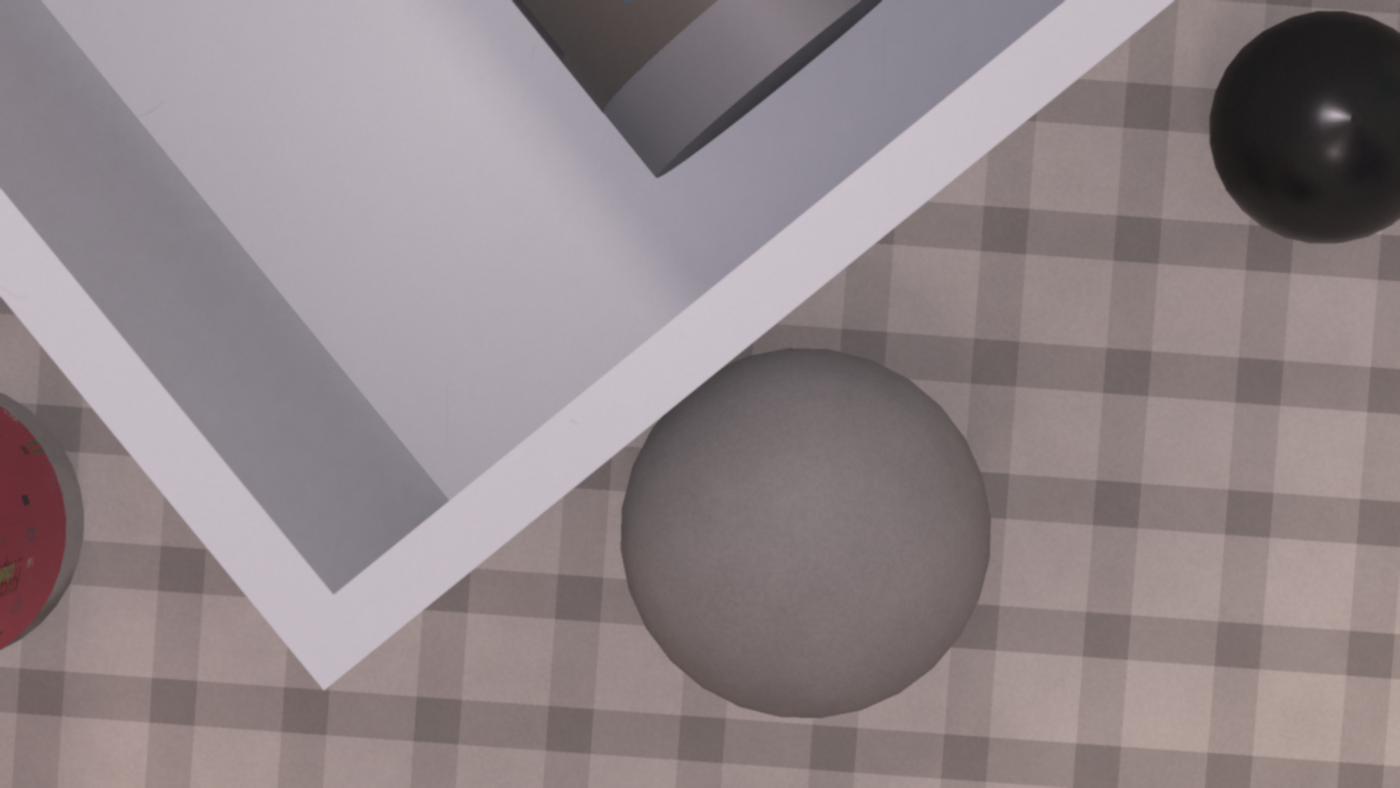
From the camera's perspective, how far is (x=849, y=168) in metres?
0.50

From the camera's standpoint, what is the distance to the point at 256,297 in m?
0.47

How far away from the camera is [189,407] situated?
1.110 ft

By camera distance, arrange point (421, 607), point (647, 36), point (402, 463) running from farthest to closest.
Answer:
point (402, 463)
point (647, 36)
point (421, 607)

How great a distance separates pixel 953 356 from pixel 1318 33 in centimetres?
9.2

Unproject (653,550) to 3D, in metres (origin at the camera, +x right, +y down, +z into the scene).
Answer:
(-0.008, 0.027, 0.451)

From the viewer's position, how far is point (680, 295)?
19.67 inches

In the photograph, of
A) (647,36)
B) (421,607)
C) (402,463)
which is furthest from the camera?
(402,463)

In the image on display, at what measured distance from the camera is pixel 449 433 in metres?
0.50

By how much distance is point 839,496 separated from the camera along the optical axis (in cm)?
43.8

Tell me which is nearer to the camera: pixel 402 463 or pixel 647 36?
pixel 647 36

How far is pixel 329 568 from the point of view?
1.129 feet

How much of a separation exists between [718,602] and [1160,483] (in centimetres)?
10.7

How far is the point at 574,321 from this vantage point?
50.0 centimetres

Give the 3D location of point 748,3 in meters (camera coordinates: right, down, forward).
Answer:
(0.008, -0.065, 0.436)

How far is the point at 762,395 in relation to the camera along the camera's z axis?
1.475 feet

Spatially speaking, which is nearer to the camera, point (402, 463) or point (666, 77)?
point (666, 77)

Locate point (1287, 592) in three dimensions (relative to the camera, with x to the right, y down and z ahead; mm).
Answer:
(114, 38, 505)

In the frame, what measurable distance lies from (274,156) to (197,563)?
80mm

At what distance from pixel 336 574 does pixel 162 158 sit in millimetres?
167

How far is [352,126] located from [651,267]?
2.49 inches

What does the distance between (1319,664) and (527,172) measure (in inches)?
7.09
